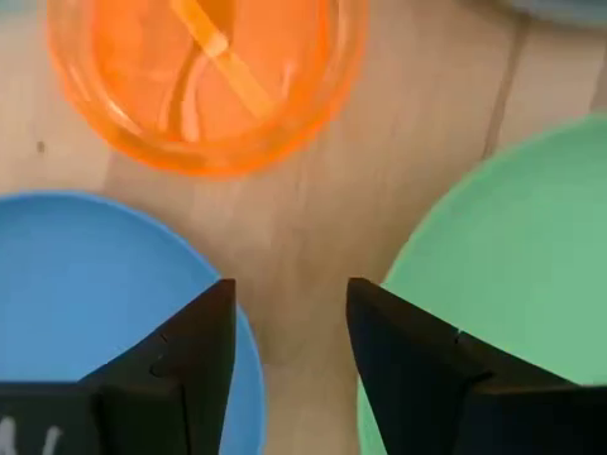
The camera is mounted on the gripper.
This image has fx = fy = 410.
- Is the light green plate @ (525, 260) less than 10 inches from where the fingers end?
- yes
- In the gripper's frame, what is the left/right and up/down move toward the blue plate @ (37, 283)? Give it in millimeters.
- left: 120 millimeters; down: 40 millimeters
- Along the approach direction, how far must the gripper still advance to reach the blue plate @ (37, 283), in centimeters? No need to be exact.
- 9 centimeters
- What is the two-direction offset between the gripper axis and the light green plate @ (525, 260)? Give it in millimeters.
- right: 128 millimeters; down: 29 millimeters
